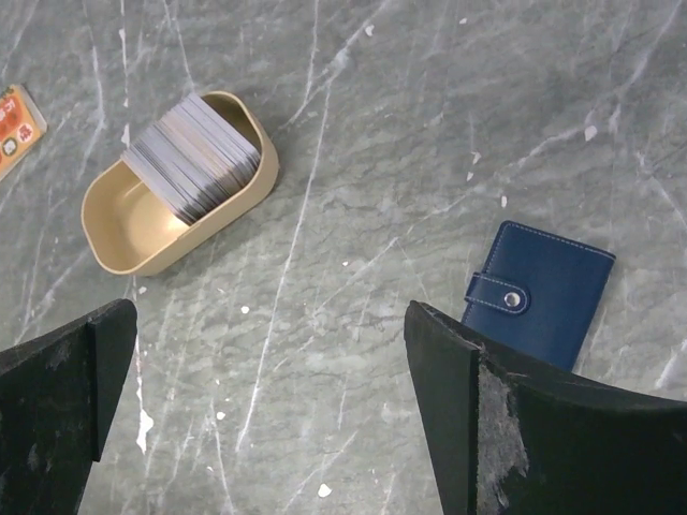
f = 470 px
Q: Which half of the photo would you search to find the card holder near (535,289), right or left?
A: right
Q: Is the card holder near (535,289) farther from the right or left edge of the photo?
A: left
